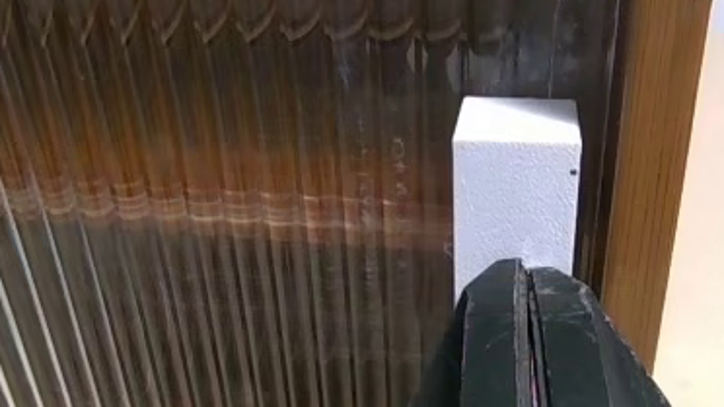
Confirm or deny: the white handle is wider than 2.9 centimetres.
=> no
Camera-to-white handle range? No need to be exact. Write numbers in words.
=> eleven centimetres
